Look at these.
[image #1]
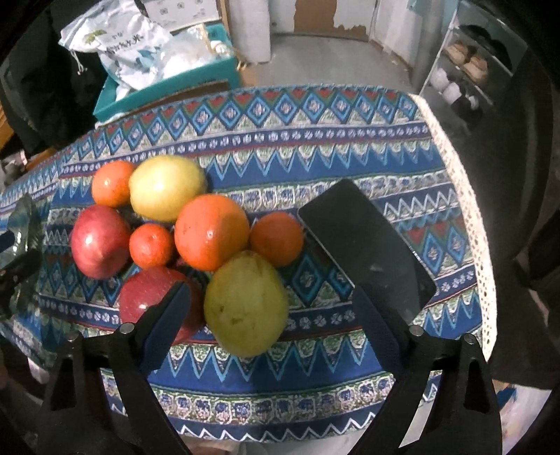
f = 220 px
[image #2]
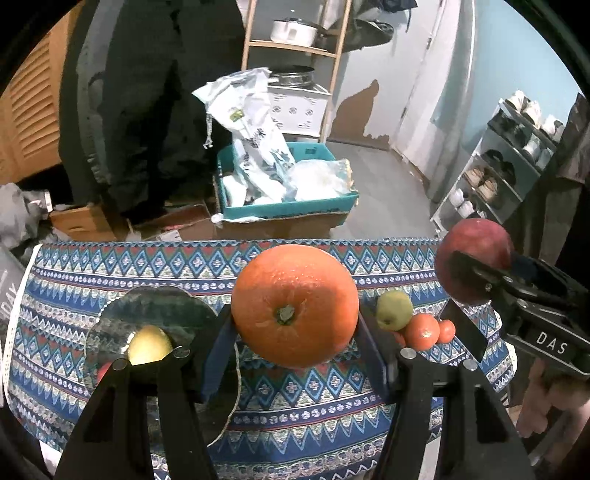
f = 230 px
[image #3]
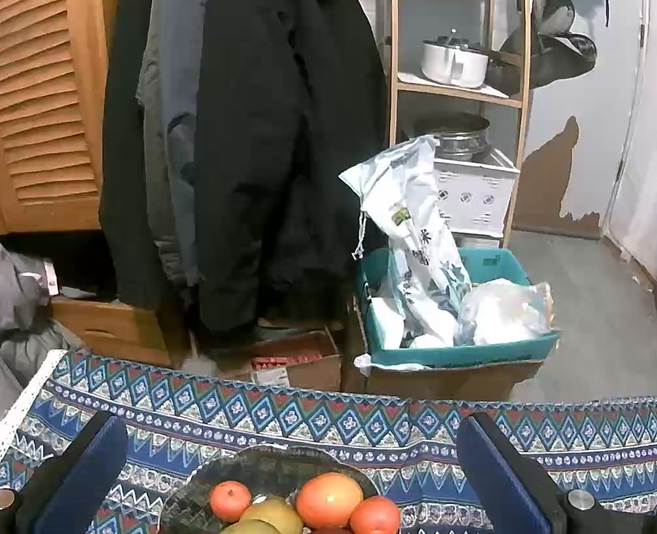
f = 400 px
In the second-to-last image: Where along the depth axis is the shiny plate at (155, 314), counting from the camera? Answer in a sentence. The distance from the camera to the shiny plate at (155, 314) is 28.1 centimeters.
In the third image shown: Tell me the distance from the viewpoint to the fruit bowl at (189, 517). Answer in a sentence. From the look of it, the fruit bowl at (189, 517) is 34.4 centimeters from the camera.
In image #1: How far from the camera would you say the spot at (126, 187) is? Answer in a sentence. The z-distance from the camera to the spot at (126, 187) is 18.4 centimeters.
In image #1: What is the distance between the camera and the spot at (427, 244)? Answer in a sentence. The spot at (427, 244) appears at a camera distance of 19.0 centimeters.
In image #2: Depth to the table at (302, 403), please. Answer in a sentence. The image puts the table at (302, 403) at a depth of 24.6 centimeters.
